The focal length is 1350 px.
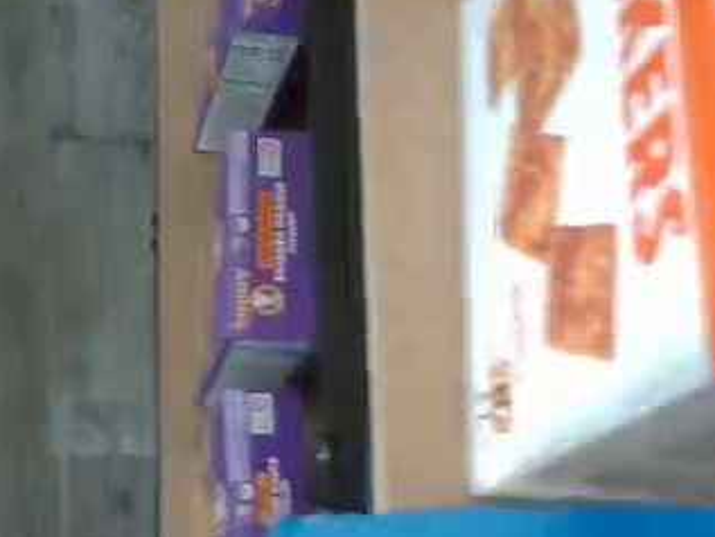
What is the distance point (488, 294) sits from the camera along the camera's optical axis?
1.104 feet

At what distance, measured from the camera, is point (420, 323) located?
1.170 ft

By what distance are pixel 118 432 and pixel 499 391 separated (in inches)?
30.05

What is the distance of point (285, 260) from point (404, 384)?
1.600ft

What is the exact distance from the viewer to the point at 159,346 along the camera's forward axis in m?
1.024

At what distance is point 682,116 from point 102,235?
35.34 inches

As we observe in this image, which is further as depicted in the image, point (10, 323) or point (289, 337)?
point (10, 323)

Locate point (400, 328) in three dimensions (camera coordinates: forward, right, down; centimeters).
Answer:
(35.5, 1.1, 1.5)

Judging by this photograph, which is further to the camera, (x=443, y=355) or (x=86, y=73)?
(x=86, y=73)

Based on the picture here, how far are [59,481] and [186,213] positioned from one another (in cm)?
22.9

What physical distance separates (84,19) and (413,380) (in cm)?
87.0

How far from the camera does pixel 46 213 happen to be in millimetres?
1092

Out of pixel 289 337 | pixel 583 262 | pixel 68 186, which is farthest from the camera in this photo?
pixel 68 186

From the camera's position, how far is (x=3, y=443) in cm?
102.6

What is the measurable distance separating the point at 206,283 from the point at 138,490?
0.598 feet

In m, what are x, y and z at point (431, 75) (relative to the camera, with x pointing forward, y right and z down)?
(0.381, 0.020, -0.052)

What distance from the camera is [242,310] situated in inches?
32.18

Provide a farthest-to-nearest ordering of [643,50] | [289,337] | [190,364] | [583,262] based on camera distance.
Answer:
[190,364] → [289,337] → [583,262] → [643,50]

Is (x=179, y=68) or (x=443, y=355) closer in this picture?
(x=443, y=355)

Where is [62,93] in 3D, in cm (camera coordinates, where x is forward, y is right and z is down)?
(112.7, -24.4, -14.4)

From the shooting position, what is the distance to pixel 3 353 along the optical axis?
1.048 m

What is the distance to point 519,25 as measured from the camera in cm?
32.7

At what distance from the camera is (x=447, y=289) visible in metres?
0.362
